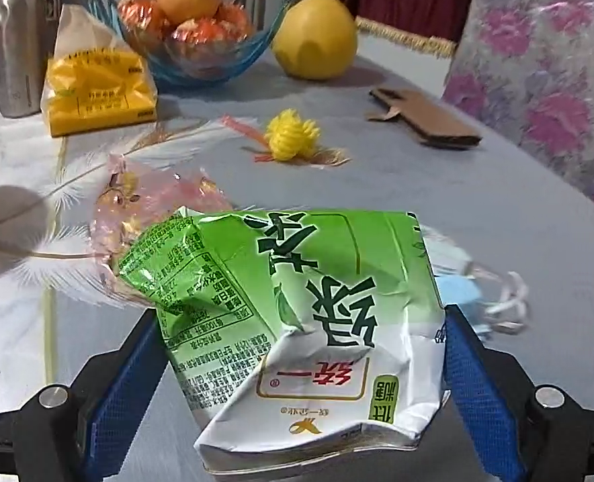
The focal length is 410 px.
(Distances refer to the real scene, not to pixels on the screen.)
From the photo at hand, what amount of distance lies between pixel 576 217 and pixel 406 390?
1.307ft

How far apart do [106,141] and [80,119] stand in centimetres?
4.1

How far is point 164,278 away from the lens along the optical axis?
0.103 m

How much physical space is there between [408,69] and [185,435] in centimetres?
96.3

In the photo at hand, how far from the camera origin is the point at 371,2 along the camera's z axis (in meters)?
0.982

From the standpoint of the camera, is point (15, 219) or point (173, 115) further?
point (173, 115)

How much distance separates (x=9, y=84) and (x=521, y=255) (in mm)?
565

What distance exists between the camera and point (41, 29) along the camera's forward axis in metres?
0.366

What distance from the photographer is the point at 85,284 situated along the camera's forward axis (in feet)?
0.765

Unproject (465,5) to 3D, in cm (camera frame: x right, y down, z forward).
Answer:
(33.1, -45.6, 66.5)

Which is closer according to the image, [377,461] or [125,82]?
[377,461]

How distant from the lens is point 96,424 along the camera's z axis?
0.068 meters

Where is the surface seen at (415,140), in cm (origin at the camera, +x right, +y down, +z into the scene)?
(14.1, -11.8, 46.8)

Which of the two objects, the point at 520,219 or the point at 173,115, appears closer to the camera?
the point at 520,219

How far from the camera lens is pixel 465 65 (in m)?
0.715

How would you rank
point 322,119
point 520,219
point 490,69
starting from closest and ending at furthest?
point 520,219, point 322,119, point 490,69

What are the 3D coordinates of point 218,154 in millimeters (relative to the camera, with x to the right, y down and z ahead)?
(-74, -80, 377)

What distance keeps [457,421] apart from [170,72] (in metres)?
0.474

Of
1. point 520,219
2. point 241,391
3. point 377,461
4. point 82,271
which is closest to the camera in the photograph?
point 241,391

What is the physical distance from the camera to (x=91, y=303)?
224 mm

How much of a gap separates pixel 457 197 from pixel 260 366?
335 mm

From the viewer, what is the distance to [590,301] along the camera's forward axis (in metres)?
0.278

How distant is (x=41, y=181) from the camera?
30.7 centimetres
